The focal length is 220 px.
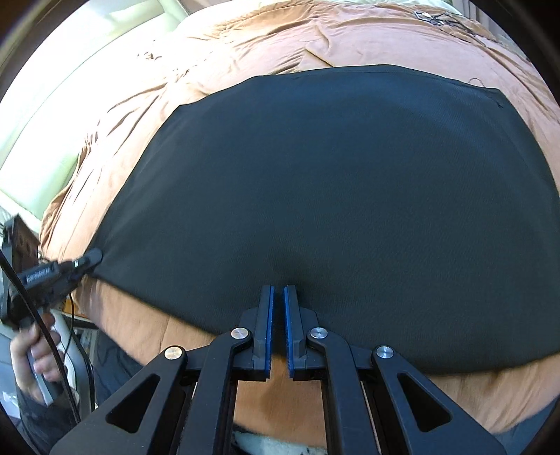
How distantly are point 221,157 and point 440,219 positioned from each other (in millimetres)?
188

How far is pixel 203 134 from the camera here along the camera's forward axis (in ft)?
0.764

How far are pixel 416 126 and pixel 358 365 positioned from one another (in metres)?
0.177

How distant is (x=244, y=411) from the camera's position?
10.2 centimetres

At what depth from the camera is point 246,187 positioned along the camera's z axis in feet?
0.558

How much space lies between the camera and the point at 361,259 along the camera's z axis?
0.116 m

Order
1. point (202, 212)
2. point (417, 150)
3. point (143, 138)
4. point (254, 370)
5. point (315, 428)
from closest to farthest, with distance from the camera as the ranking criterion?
point (254, 370)
point (315, 428)
point (417, 150)
point (202, 212)
point (143, 138)

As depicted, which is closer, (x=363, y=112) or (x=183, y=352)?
(x=183, y=352)

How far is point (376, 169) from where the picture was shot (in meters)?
0.134

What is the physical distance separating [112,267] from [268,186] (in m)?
0.181

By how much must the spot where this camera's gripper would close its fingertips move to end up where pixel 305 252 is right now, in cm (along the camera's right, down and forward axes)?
(1.4, -2.9, 0.0)

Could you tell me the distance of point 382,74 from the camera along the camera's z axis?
0.604 feet

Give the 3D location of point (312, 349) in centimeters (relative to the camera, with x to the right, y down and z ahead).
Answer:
(1.2, 3.9, 7.1)

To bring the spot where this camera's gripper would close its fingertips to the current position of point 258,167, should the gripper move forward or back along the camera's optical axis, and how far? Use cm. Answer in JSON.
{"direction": "forward", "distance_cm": 4.6}

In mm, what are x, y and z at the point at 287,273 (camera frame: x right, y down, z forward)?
(5, 20, 128)

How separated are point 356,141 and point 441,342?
0.146 m

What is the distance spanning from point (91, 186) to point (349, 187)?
0.471 m

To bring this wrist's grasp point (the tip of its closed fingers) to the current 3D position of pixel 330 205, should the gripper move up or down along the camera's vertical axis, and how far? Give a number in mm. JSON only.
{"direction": "up", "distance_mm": 58}

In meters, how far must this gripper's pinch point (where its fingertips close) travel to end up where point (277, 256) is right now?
0.027

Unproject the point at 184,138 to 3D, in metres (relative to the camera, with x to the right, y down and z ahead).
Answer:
(-0.120, -0.128, 0.246)

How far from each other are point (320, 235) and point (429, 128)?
0.434 ft

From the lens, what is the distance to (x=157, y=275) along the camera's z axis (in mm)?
163

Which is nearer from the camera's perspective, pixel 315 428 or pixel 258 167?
pixel 315 428

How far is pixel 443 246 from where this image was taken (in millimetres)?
100

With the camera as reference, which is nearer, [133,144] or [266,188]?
[266,188]

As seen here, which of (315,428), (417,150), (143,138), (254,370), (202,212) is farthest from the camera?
(143,138)

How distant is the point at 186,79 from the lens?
1.561 ft
